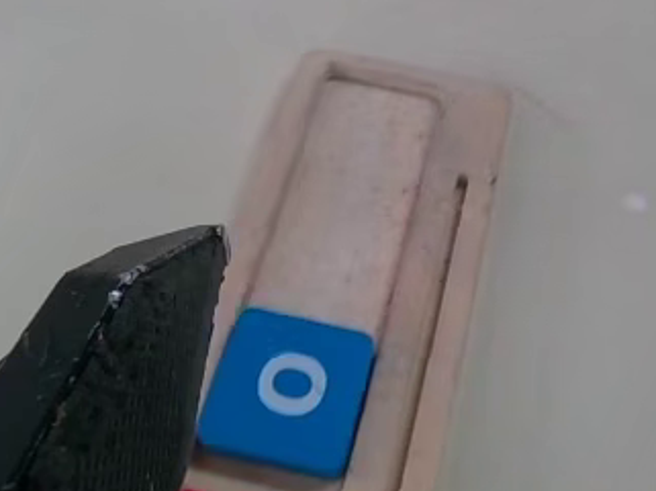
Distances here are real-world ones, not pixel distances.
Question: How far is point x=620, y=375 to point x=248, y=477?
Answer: about 8.3 centimetres

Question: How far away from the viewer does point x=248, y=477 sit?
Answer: about 16.6 centimetres

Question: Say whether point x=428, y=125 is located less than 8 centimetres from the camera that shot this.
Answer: no

